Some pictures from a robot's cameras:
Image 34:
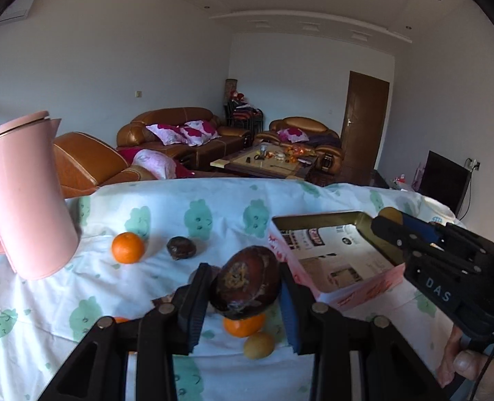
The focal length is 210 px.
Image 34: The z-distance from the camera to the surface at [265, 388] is 0.12 m.
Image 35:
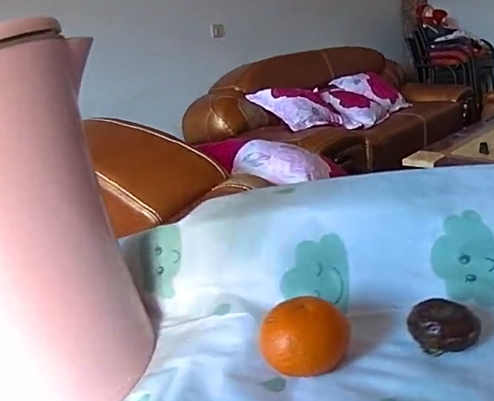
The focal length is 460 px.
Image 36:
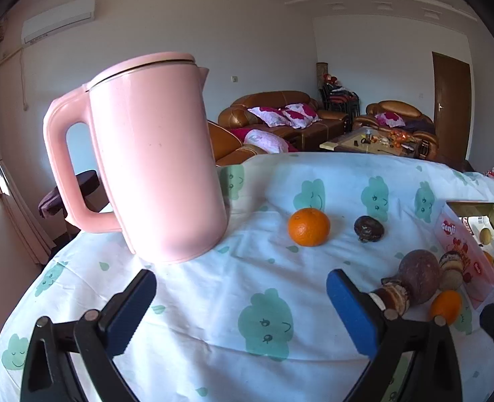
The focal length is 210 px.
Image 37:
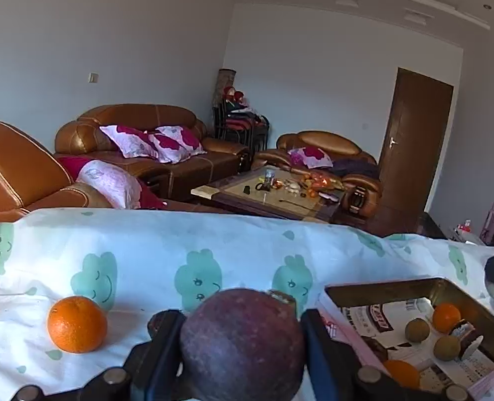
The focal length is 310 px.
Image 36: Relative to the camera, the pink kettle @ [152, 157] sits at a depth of 0.16 m.
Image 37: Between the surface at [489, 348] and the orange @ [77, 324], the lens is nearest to the orange @ [77, 324].
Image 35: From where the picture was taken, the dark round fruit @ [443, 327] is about 0.21 m away.
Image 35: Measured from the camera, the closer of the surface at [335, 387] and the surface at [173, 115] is the surface at [335, 387].
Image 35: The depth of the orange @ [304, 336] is 0.22 m.
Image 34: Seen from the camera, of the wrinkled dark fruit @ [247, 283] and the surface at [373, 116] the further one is the surface at [373, 116].
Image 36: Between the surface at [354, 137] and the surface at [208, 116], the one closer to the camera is the surface at [354, 137].
